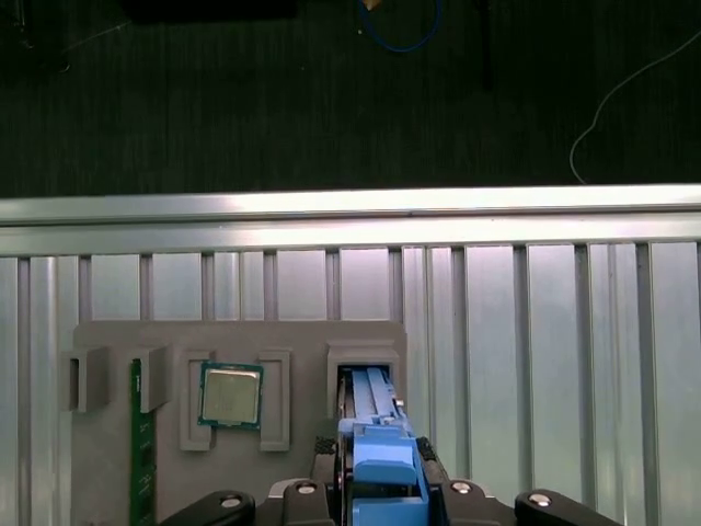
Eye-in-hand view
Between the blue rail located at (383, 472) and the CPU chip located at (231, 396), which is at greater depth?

The CPU chip is the more distant one.

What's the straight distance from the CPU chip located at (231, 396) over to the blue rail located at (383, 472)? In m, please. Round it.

I get 0.16 metres.

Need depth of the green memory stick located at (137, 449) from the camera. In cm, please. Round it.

24 centimetres.

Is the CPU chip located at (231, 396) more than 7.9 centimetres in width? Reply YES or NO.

NO

